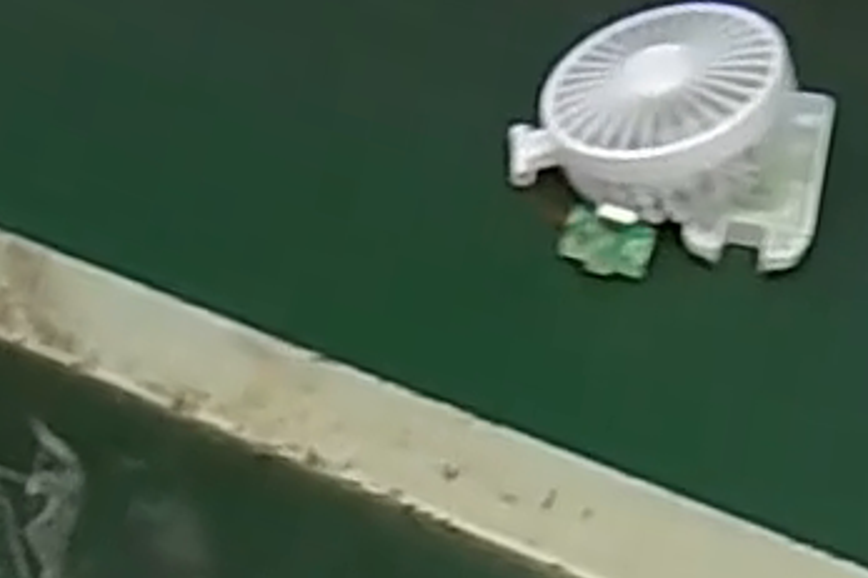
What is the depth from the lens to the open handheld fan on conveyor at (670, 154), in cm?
56.8
